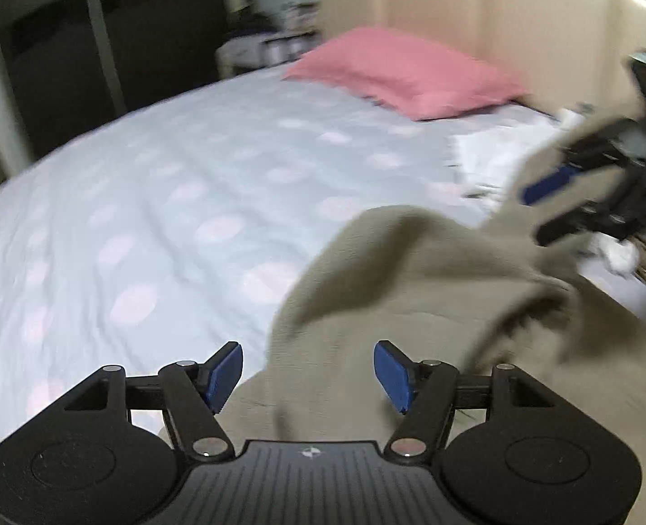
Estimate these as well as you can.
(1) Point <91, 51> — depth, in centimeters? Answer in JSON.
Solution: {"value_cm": 138.7}
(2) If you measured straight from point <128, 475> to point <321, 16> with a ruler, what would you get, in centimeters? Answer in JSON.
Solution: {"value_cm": 183.1}
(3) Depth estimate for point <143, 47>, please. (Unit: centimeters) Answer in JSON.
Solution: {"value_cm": 158.0}
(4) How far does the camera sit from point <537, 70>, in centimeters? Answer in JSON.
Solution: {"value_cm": 79.4}
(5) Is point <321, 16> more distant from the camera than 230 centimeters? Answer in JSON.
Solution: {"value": false}
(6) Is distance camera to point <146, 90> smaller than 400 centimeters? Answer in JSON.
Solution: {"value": true}
